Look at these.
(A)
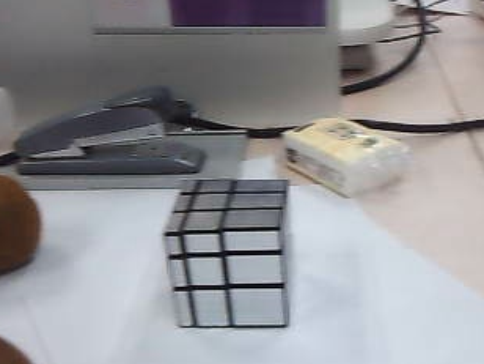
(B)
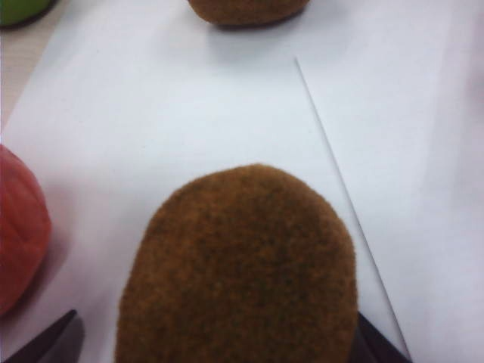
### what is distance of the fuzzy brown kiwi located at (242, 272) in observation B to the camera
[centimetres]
Around 7.2 cm.

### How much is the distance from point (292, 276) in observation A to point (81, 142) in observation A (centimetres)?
Around 21.6 cm.

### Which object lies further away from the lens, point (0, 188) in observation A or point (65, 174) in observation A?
Point (65, 174) in observation A.

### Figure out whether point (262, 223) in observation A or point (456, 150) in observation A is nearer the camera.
Point (262, 223) in observation A.

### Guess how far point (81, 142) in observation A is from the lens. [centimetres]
Around 53.1 cm.

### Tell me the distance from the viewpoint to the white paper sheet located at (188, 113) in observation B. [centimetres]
Around 16.5 cm.

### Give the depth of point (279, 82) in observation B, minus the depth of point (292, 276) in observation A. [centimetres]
-22.6 cm.

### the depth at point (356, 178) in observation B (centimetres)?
Around 13.0 cm.

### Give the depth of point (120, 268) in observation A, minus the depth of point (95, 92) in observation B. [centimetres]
23.7 cm.

